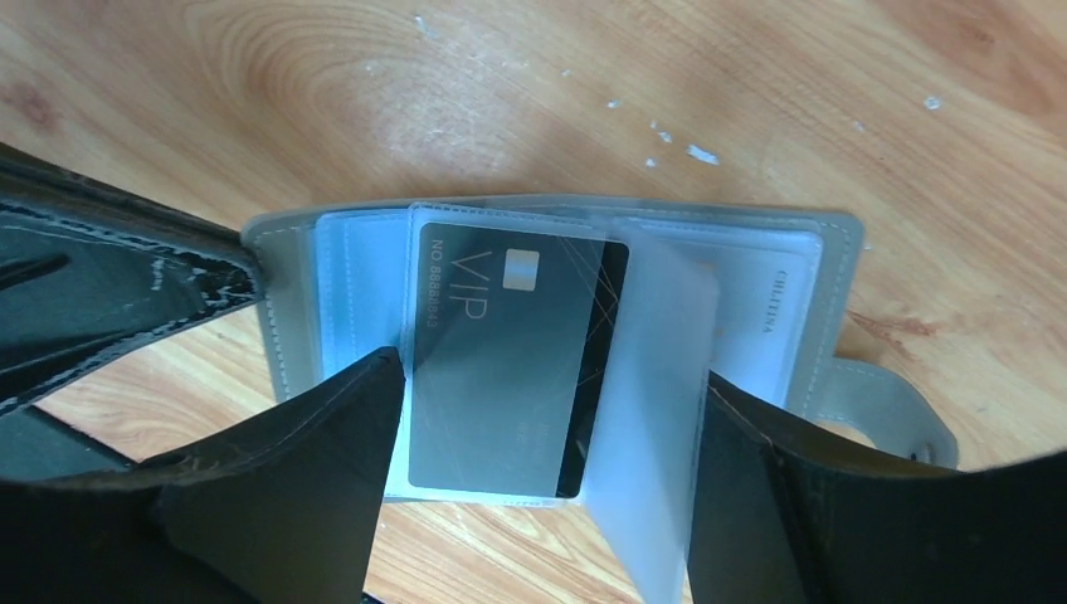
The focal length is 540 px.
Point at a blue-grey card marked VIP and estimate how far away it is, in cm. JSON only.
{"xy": [520, 290], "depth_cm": 13.7}
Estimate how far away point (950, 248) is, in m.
0.140
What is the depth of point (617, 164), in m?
0.145
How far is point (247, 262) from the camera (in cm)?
12.0
